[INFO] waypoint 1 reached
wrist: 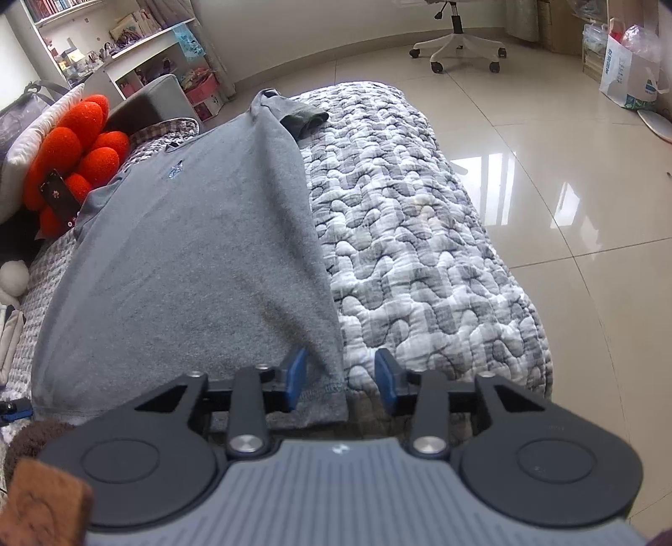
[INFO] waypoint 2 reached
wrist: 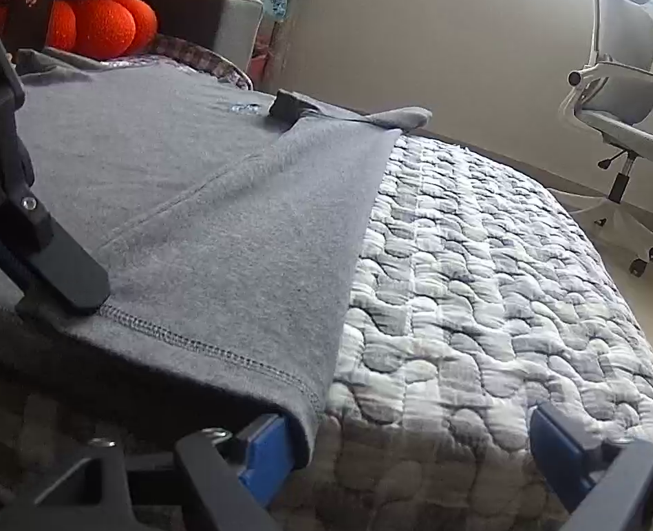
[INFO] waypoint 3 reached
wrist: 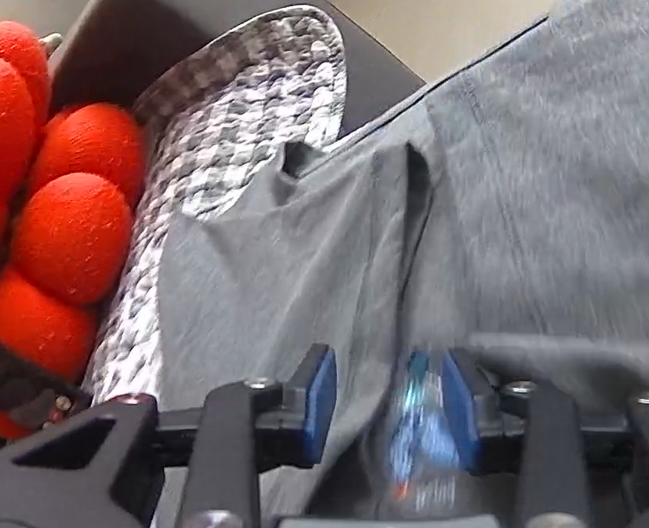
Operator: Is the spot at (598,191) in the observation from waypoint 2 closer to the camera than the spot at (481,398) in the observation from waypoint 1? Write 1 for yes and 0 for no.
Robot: 0
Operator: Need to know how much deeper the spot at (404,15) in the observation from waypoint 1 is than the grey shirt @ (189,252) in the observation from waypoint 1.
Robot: 1188 mm
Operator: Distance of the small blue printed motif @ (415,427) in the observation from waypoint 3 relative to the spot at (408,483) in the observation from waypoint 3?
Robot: 17 mm
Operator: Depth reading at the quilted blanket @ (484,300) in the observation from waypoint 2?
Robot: 238 mm
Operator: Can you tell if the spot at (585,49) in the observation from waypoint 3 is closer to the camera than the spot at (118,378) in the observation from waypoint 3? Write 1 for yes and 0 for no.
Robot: 1
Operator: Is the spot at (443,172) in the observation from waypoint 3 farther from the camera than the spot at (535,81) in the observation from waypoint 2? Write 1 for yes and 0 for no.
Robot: 0
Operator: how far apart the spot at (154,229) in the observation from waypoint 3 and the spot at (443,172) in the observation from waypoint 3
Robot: 324 mm
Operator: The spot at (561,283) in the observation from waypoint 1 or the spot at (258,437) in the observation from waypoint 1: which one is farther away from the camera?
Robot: The spot at (561,283) in the observation from waypoint 1
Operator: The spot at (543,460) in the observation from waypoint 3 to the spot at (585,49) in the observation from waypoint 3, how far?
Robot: 148 mm
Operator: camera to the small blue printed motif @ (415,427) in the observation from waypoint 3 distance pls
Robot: 164 mm
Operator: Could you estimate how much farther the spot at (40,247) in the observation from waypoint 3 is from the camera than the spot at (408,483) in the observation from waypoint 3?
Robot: 289 mm
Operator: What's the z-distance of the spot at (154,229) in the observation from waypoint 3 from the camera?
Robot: 465 mm
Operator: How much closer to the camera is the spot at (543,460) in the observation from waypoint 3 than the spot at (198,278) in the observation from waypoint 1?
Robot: 187 mm
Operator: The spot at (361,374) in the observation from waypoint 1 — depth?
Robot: 169 mm
